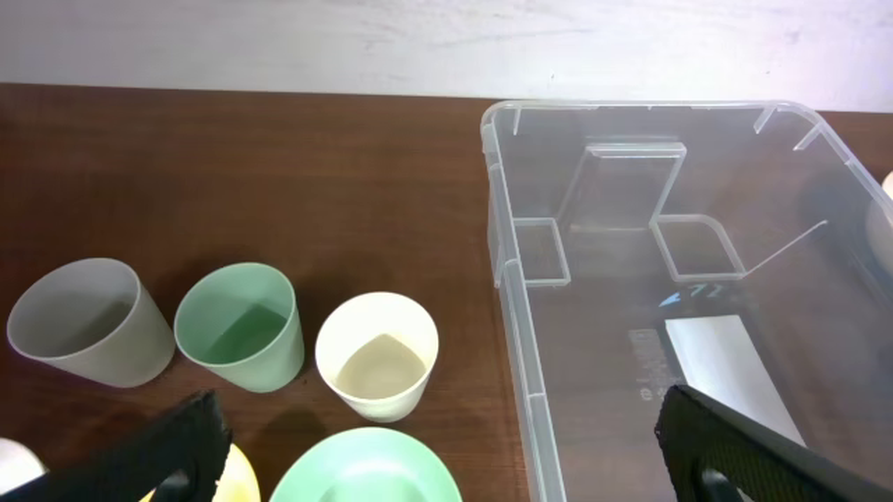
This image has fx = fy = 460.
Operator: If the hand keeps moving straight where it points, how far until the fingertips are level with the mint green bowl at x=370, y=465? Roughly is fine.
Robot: It's 14 cm.
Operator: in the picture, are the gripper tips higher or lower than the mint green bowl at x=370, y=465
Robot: The gripper tips are higher in the picture.
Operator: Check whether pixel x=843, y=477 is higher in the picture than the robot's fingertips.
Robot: Nope.
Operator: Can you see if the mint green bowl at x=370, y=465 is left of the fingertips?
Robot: Yep
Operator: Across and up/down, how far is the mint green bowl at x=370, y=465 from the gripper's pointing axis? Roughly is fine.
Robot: It's 5 cm left and 20 cm down.
